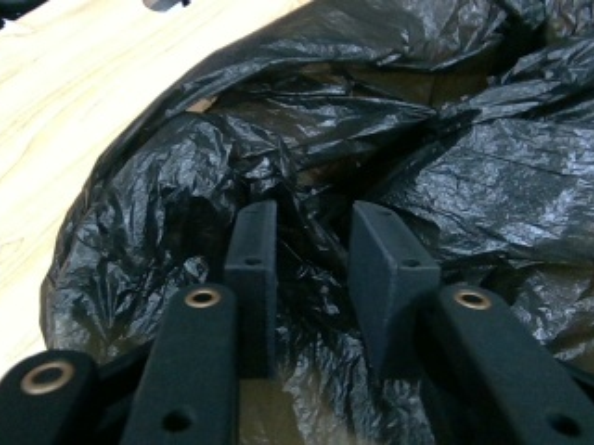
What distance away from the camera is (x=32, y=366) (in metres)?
0.058

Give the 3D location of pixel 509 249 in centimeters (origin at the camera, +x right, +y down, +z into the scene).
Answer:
(5.1, 0.6, 9.8)

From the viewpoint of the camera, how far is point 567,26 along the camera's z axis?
126mm

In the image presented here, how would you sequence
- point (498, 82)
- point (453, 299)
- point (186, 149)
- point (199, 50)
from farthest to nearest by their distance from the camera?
point (199, 50) > point (498, 82) > point (186, 149) > point (453, 299)

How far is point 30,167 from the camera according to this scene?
272mm

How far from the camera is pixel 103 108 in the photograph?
0.297 meters

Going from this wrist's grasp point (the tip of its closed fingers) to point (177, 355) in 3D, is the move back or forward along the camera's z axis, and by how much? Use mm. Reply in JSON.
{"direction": "back", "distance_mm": 57}

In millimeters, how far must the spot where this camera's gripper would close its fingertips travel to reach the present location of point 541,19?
99

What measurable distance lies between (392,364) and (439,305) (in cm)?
1.8

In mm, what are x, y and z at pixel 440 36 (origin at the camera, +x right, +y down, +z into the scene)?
(44, -58, 126)

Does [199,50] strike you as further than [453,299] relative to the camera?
Yes

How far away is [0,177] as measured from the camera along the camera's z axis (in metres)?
0.267

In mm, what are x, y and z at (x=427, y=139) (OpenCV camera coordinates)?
(36, -23, 112)

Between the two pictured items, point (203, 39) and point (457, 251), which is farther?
point (203, 39)

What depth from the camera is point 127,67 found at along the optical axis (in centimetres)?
31.8

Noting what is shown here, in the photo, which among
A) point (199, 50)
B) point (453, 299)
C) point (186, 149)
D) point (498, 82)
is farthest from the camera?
point (199, 50)

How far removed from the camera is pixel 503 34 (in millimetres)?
128

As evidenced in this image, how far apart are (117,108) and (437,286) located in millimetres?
291

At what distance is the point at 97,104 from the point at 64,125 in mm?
29

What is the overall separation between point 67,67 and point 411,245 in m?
0.341

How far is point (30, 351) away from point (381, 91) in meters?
0.227

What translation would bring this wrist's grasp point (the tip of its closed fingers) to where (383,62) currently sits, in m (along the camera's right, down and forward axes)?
(0.021, -0.053, 0.002)

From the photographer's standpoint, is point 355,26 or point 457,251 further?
point 355,26

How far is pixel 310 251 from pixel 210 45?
28.1cm

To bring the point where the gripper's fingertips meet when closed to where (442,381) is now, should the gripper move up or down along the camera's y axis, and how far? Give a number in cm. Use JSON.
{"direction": "down", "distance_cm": 1.9}

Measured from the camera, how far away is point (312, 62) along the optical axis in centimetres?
10.0

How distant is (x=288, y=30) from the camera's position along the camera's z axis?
0.340 ft
